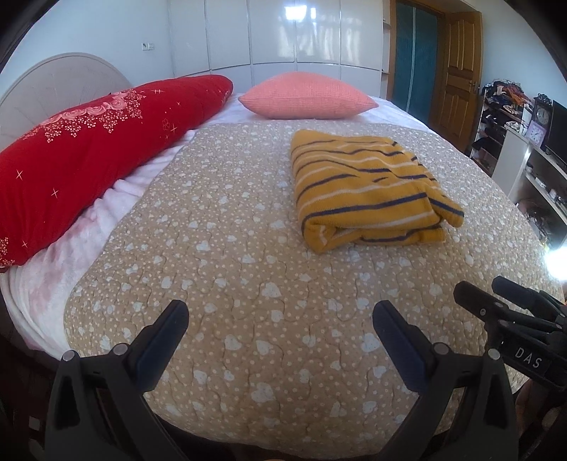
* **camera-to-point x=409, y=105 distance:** 92.8 inches
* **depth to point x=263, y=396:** 5.3 inches
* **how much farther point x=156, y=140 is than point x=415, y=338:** 14.8 inches
